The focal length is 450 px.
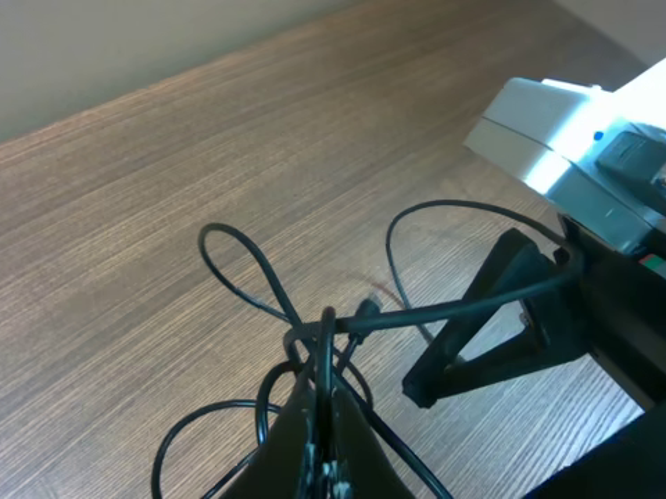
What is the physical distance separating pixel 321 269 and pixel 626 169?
32.1cm

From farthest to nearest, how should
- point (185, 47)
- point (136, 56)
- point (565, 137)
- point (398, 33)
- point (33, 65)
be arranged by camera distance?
1. point (398, 33)
2. point (185, 47)
3. point (136, 56)
4. point (33, 65)
5. point (565, 137)

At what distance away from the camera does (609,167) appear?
100mm

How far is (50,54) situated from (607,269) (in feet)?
1.53

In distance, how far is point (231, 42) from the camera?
54.6cm

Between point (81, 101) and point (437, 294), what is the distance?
0.41 meters

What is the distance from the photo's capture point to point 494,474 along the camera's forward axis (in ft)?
1.13

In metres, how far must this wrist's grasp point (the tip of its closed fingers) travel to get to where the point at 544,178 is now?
0.07

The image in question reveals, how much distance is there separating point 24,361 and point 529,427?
15.52 inches

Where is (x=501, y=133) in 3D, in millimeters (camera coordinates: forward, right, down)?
(118, 44, -30)

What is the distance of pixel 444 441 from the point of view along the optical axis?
35.0 centimetres

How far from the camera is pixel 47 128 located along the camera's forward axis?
1.411ft

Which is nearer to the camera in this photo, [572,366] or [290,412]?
[290,412]

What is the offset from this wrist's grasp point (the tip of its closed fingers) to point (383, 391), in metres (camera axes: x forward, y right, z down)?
(0.266, 0.043, 0.080)

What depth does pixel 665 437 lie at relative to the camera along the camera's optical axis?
0.10 m

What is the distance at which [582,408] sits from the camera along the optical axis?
0.39m

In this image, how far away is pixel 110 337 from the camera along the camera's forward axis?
13.44 inches

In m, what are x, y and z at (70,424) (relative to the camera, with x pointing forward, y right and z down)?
(0.306, -0.182, 0.122)

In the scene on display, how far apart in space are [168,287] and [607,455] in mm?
331

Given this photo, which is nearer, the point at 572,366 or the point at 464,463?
the point at 464,463

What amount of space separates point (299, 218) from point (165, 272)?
13.1 centimetres

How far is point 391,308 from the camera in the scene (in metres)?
0.40

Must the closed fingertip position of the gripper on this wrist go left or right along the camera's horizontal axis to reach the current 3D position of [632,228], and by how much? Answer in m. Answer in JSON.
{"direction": "right", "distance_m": 0.077}

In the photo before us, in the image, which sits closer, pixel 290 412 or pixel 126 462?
pixel 290 412

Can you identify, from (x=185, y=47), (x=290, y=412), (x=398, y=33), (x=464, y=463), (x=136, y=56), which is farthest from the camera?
(x=398, y=33)

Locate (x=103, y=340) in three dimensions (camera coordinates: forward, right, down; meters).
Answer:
(0.339, -0.175, 0.069)

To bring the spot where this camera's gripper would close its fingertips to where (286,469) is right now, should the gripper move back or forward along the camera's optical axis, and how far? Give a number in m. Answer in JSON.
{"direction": "back", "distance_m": 0.034}
